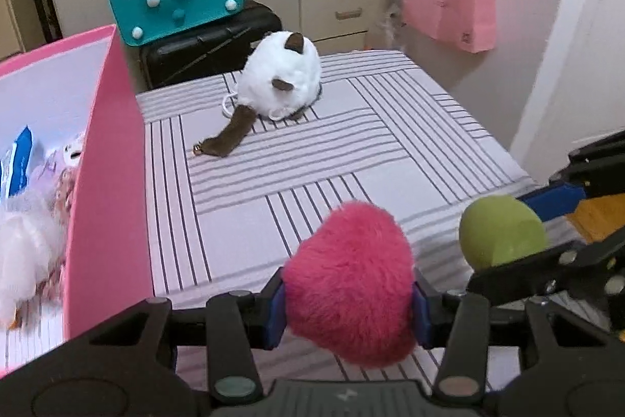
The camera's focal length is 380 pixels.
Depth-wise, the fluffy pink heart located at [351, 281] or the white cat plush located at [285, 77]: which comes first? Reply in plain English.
The fluffy pink heart is the nearer one.
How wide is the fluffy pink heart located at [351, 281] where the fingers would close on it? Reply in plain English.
I'd put it at 0.048 m.
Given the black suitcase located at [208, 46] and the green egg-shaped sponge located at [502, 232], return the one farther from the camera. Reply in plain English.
The black suitcase is the farther one.
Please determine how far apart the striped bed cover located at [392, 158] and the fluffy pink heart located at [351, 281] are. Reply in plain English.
Roughly 0.202 m.
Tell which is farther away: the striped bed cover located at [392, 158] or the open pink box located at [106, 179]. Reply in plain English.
The striped bed cover is the more distant one.
